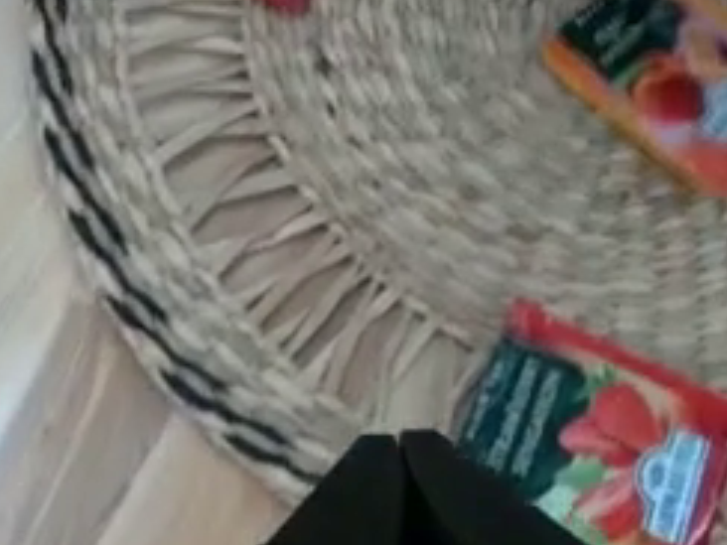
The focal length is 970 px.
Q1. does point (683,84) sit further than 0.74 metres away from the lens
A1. no

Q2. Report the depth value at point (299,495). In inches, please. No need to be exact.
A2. 10 inches

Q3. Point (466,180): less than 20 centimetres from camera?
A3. no

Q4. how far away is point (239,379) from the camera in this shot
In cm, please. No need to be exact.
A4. 26 centimetres

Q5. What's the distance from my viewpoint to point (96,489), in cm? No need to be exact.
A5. 25 centimetres

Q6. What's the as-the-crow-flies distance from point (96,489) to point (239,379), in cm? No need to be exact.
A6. 5 centimetres

